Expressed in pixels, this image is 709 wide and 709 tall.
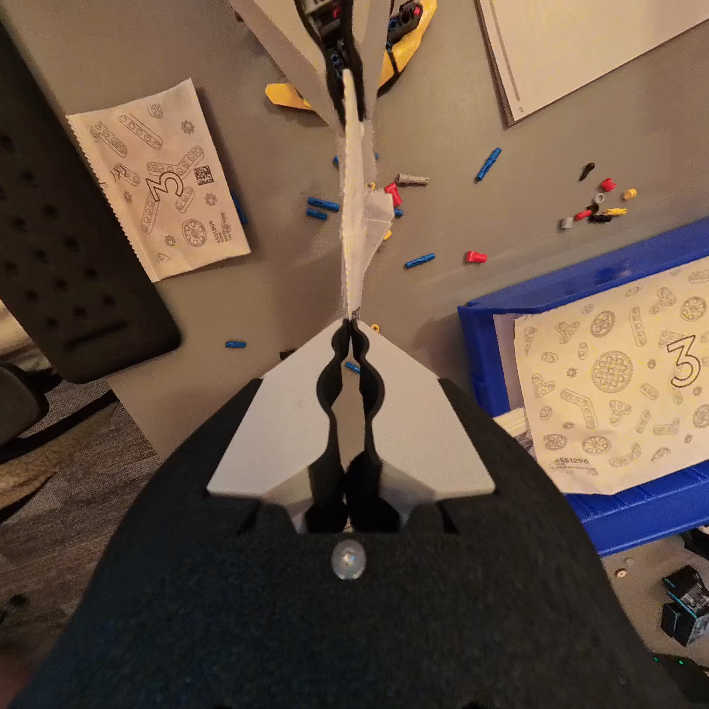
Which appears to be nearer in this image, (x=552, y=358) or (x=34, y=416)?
(x=552, y=358)

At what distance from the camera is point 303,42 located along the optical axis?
3.64 inches

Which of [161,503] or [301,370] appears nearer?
[161,503]

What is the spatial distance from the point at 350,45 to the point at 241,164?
0.153 m

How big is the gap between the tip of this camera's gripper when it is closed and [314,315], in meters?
0.111

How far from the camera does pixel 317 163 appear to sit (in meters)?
0.221

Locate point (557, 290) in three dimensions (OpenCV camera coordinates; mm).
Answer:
(127, -40, 186)

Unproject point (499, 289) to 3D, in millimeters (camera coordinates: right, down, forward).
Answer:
(127, -57, 262)

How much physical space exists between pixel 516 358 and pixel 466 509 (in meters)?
0.193

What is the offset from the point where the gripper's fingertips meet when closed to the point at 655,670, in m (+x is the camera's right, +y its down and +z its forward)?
(0.043, 0.059, -0.111)

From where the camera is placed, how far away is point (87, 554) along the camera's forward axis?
116.1 centimetres

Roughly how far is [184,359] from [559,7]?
0.379m

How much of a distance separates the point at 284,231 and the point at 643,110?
29.0cm

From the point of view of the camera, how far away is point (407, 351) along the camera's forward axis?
27.4 centimetres

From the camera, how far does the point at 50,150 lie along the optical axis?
0.633 feet

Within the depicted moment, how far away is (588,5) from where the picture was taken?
0.663ft

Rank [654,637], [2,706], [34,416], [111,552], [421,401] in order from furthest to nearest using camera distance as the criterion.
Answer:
[2,706] → [654,637] → [34,416] → [421,401] → [111,552]

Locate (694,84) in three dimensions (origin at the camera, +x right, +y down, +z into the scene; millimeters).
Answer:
(255, -203, 223)

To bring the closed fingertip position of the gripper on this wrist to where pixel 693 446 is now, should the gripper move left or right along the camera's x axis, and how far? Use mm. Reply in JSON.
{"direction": "right", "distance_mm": 283}

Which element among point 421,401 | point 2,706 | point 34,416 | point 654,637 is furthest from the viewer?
point 2,706

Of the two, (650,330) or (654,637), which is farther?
(654,637)

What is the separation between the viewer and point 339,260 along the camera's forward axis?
24.4 cm

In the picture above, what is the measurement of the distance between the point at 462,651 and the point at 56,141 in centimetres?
31.7

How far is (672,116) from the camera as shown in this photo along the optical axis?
22.9cm

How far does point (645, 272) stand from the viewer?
0.531 feet

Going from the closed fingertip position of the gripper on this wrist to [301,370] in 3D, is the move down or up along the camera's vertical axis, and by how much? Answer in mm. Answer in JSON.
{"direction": "down", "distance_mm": 20}

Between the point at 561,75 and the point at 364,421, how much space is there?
30.9 cm
